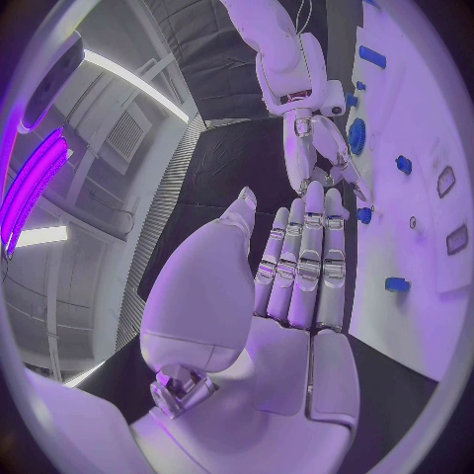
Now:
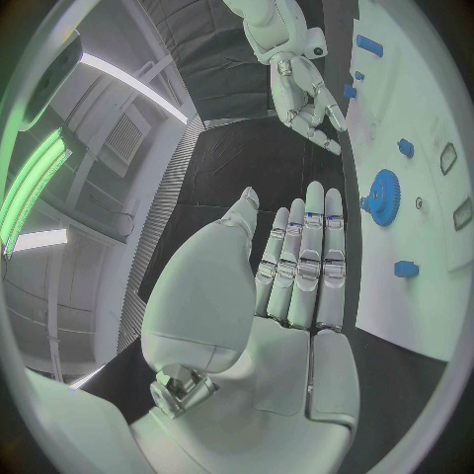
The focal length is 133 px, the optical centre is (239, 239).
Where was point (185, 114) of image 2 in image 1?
[186, 112]
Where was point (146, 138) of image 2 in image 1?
[147, 136]
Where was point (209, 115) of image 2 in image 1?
[211, 114]
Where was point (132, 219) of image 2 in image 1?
[132, 217]
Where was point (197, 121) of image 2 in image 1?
[198, 120]
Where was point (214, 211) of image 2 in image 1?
[214, 211]
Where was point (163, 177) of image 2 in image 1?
[164, 175]
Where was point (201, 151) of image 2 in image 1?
[202, 151]
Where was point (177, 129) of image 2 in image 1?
[178, 128]
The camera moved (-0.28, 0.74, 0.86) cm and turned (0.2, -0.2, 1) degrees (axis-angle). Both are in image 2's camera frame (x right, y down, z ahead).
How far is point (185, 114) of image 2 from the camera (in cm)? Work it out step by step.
Same point in image 1: (186, 112)
Lens distortion: too large to triangulate
Depth by eye: about 192.3 cm
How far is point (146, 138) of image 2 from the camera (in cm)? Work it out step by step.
Same point in image 1: (147, 136)
Lens distortion: too large to triangulate
Depth by eye: about 181.6 cm
